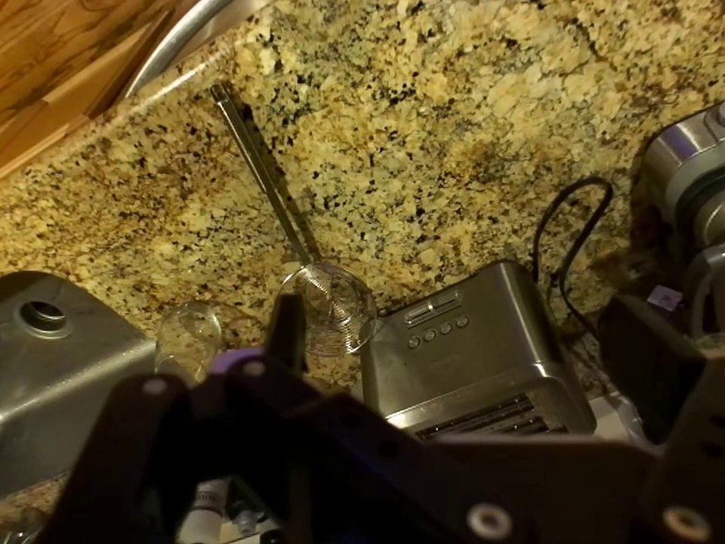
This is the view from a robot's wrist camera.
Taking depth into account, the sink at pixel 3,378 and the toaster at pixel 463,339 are 113.2 centimeters apart.
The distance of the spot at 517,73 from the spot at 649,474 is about 59.5 centimeters.
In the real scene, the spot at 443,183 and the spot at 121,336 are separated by 82.7 centimeters, point to point.
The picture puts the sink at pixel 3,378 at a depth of 127.7 centimeters.
